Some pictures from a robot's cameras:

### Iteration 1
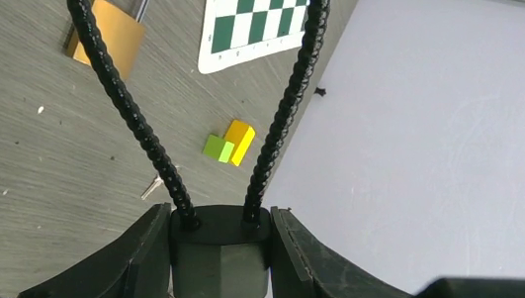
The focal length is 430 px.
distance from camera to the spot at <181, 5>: 0.374m
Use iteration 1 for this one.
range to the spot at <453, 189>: 0.732m
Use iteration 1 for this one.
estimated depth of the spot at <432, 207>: 0.733m

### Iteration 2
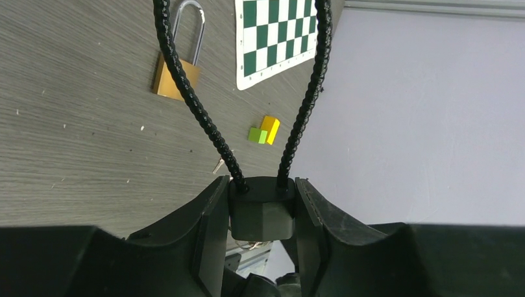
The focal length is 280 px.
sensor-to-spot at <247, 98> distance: 0.486m
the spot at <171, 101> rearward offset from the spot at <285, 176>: 0.211m
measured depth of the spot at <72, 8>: 0.224m

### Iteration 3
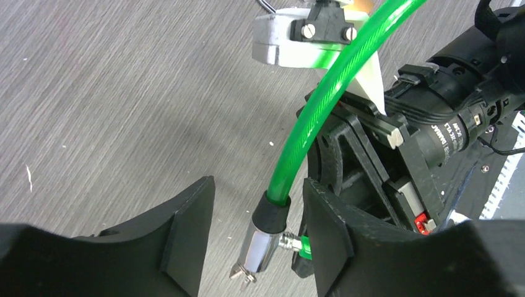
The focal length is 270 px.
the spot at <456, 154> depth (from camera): 0.359m
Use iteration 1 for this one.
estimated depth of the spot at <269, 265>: 0.129m
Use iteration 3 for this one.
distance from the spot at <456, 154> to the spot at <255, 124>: 0.279m
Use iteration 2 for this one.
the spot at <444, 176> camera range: 0.673m
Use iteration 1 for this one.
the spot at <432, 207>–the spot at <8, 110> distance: 0.660m
